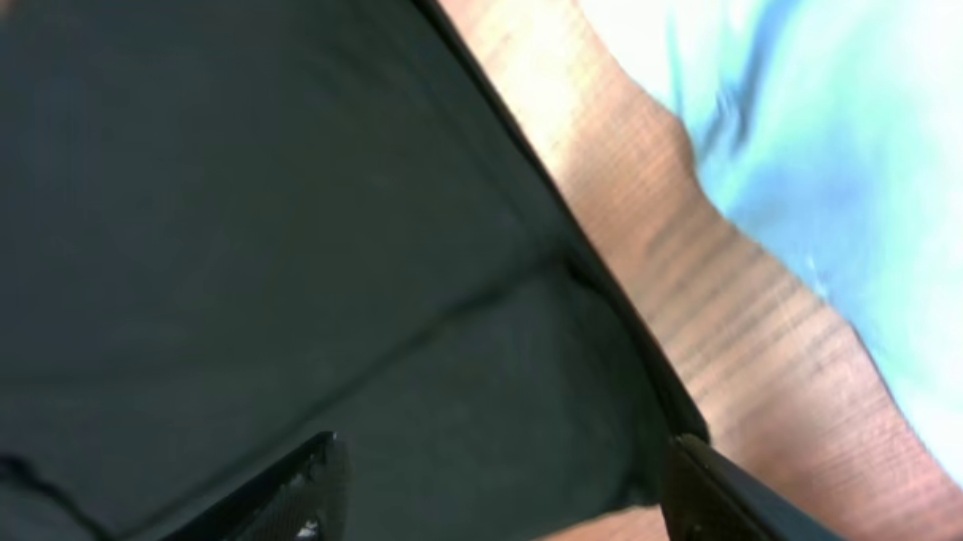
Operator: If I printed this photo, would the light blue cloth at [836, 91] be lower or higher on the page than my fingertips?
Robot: higher
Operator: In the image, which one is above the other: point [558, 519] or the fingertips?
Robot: the fingertips
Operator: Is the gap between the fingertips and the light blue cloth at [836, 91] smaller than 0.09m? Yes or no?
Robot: no
